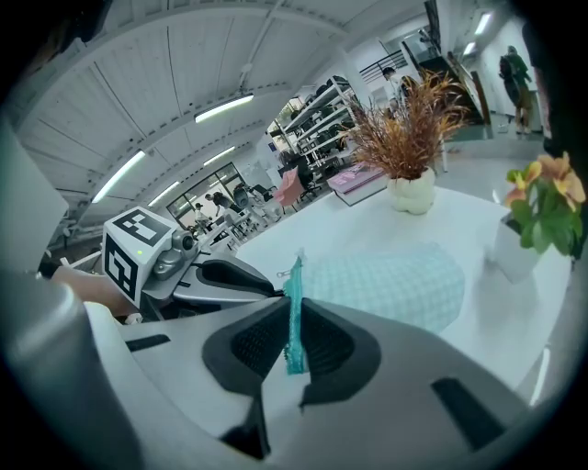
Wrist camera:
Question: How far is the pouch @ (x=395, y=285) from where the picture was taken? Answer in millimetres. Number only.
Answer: 164

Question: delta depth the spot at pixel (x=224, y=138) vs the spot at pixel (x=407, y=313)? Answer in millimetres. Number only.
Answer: 3277

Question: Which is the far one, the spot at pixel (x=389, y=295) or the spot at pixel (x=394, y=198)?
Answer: spot at pixel (x=394, y=198)

